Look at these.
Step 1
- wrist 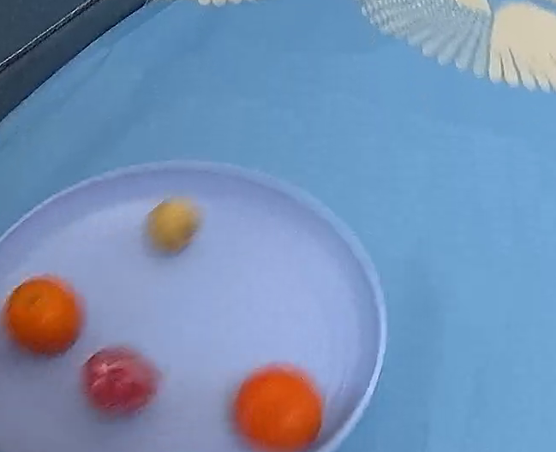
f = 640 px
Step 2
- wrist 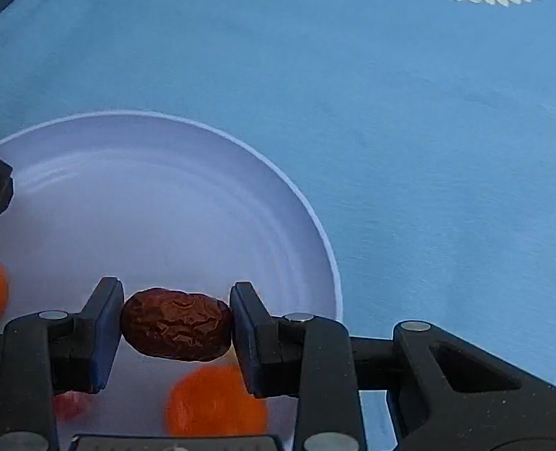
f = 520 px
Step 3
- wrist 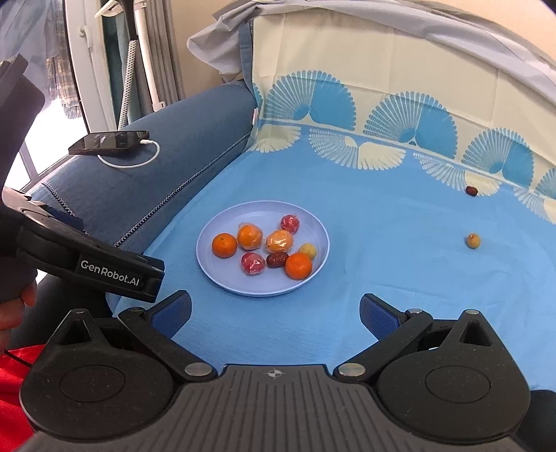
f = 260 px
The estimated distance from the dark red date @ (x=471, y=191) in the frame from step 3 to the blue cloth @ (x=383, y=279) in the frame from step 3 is 377 millimeters.
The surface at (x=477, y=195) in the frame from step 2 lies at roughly 274 millimeters from the camera.
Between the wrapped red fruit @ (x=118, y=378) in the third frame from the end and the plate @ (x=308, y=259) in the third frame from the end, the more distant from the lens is the plate.
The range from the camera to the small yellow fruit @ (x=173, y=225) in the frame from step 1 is 330 millimeters.
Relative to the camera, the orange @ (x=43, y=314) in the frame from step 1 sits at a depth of 276 millimeters.
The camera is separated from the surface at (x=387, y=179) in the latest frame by 553 millimeters.
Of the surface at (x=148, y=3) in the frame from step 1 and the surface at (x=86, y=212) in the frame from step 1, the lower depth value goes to the surface at (x=86, y=212) in the frame from step 1.
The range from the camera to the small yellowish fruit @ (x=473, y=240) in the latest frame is 374 millimeters.
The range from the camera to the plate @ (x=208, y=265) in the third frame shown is 376 millimeters.
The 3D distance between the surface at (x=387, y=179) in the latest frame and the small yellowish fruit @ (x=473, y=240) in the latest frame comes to 247 millimeters.
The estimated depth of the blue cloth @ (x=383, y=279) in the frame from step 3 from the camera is 354 millimeters.
